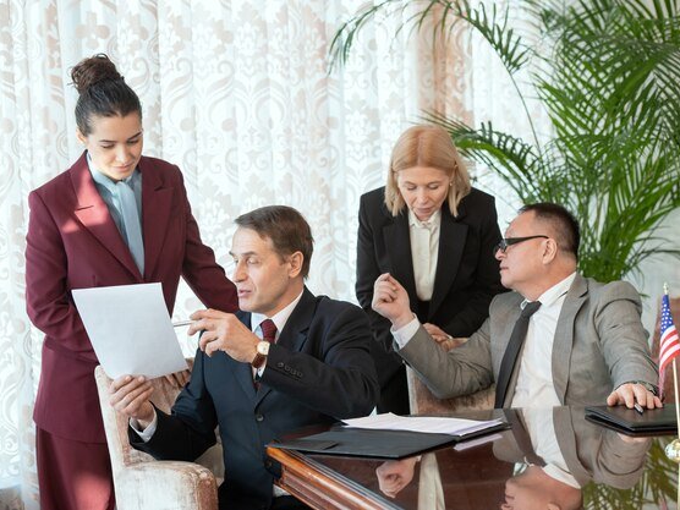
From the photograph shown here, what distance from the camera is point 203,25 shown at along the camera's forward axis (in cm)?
466

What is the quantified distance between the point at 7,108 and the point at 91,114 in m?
1.21

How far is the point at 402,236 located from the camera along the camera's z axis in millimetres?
3804

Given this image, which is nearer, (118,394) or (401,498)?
(401,498)

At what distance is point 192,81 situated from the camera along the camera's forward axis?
4618 millimetres

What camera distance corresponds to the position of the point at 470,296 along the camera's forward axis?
12.6ft

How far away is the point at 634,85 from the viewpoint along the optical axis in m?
4.42

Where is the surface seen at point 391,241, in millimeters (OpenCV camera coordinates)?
(183, -47, 3806)

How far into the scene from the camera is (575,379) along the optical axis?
3.11 metres

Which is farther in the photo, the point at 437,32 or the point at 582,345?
the point at 437,32

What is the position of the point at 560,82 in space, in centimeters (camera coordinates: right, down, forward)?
(99, -77, 486)

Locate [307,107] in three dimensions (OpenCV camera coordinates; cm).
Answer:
(-15, -68, 498)

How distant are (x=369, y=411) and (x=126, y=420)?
614 mm

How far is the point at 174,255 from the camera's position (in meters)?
3.31

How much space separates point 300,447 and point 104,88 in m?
1.27

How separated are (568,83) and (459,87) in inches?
21.4

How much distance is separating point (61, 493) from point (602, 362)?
1.63m

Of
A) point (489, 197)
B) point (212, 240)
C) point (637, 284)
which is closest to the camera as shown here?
point (489, 197)

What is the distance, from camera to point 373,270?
3.86 meters

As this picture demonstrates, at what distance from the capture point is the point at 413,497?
75.2 inches

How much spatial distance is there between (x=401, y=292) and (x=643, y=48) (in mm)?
1809

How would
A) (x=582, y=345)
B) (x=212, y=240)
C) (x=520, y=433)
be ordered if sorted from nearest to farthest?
1. (x=520, y=433)
2. (x=582, y=345)
3. (x=212, y=240)

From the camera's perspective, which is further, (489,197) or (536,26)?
(536,26)
